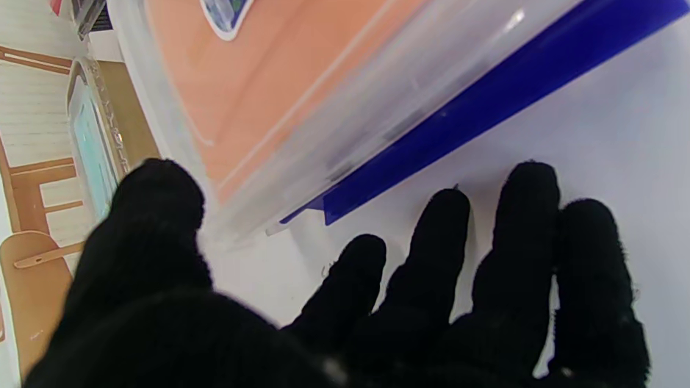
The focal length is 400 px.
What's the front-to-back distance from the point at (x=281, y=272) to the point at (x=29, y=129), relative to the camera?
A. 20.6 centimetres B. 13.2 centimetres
A. 20.6 centimetres

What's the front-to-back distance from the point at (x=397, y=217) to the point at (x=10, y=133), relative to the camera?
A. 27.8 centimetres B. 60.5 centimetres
A. 27.8 centimetres

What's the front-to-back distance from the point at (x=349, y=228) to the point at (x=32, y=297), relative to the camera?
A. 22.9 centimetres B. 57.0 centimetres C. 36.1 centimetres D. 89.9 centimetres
A. 22.9 centimetres

